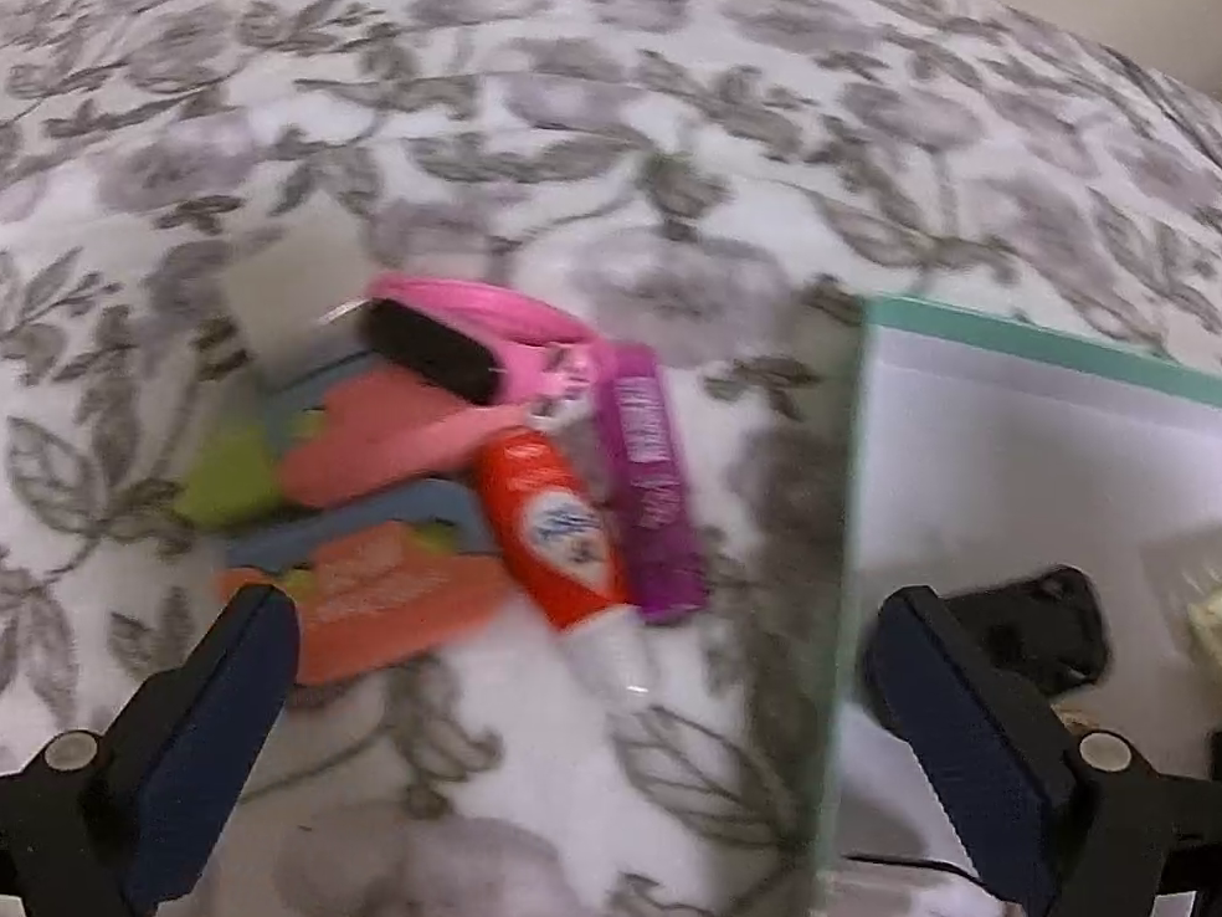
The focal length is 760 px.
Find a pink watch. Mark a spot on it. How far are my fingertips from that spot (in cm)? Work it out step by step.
Where the fingertips would meet: pixel (580, 583), depth ≈ 13.1 cm
Pink watch: pixel (462, 339), depth ≈ 19.0 cm
Ahead = object depth - fingertip depth = 19.0 - 13.1 = 5.9 cm
Right of the fingertips ≈ -3.0 cm
Down from the fingertips ≈ -4.6 cm
Total distance = √(ahead² + right² + down²) = √(5.9² + (-3.0)² + (-4.6)²) = 8.1 cm
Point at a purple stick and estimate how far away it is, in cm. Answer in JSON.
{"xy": [648, 501], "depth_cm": 19.9}
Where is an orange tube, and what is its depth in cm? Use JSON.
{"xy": [555, 538], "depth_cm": 18.3}
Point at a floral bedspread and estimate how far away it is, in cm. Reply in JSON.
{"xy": [462, 66], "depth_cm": 31.0}
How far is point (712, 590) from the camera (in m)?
0.20
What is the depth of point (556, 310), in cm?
22.7
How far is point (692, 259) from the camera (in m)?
0.26
